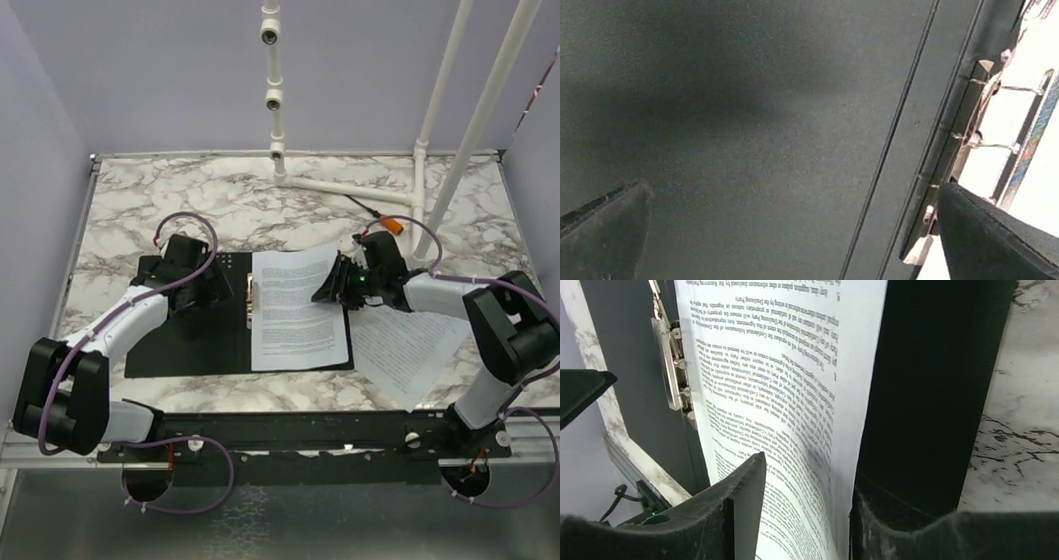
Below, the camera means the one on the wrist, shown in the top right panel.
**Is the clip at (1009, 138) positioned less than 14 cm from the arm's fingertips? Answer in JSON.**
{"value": true}

